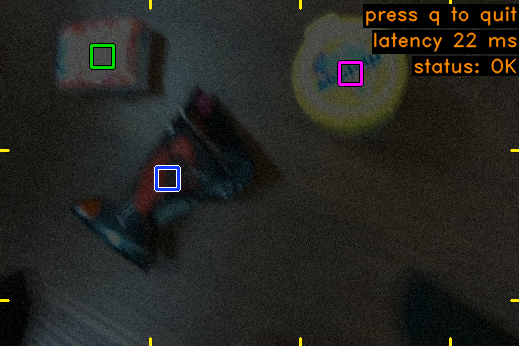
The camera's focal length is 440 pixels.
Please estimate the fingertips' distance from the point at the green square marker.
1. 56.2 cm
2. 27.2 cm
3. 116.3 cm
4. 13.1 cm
2

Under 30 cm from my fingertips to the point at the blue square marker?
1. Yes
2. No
1

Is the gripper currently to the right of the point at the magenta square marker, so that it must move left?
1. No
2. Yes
1

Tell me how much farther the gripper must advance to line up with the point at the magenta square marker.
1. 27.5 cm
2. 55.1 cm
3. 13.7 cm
3

